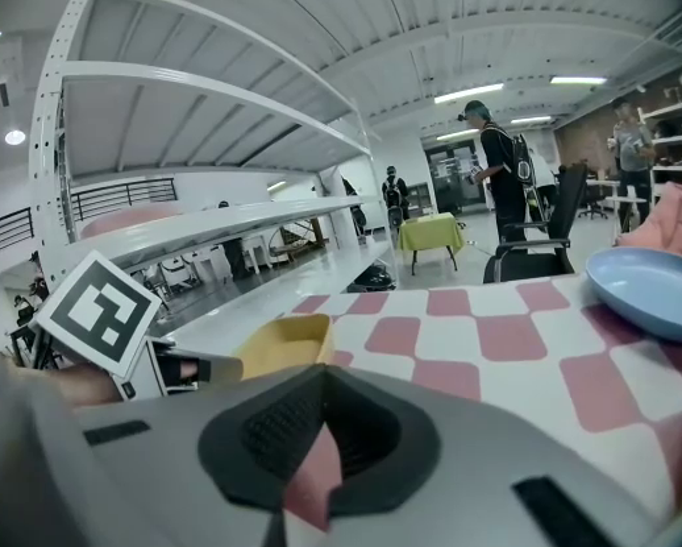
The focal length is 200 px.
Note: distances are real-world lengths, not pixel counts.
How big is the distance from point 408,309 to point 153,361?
1.044ft

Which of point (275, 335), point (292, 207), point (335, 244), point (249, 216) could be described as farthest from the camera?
point (335, 244)

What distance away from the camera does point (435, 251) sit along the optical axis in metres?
3.113

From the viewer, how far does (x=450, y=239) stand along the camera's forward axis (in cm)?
210.3

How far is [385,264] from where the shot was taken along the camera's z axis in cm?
193.9

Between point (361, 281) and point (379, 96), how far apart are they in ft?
10.880

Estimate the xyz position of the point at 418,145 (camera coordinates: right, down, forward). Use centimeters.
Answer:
(192.9, -312.9, 425.1)

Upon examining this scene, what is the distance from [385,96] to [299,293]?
3844 millimetres

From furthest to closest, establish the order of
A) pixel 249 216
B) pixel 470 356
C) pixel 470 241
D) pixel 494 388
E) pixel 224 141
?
pixel 470 241, pixel 224 141, pixel 249 216, pixel 470 356, pixel 494 388

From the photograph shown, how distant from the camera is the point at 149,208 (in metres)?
0.320

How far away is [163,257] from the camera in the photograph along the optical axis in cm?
71.0

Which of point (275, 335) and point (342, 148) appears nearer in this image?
point (275, 335)

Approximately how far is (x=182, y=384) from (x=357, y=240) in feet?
7.079

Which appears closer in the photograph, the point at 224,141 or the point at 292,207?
the point at 292,207

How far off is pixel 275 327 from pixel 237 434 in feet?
0.790

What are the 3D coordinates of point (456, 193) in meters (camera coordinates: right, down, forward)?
(2.928, -2.011, 4.467)

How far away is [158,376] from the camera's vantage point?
10.2cm

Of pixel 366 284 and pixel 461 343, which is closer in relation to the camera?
pixel 461 343

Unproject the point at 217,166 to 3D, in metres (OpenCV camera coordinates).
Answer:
(-0.715, -0.628, 0.958)

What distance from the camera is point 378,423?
0.231 ft

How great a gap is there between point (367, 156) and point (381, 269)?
1.045 meters

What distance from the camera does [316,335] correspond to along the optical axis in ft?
0.893

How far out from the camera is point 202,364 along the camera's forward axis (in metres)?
0.146
